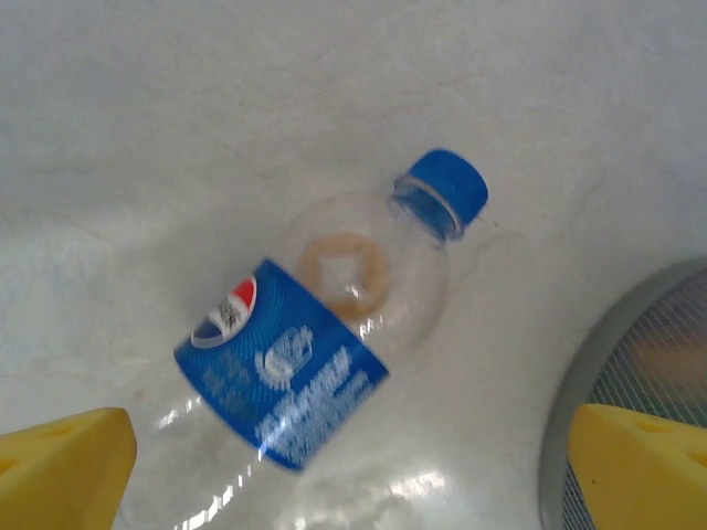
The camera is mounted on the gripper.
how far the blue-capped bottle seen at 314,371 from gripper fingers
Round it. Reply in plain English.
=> The blue-capped bottle seen at 314,371 is located 3 cm from the end effector's fingertips.
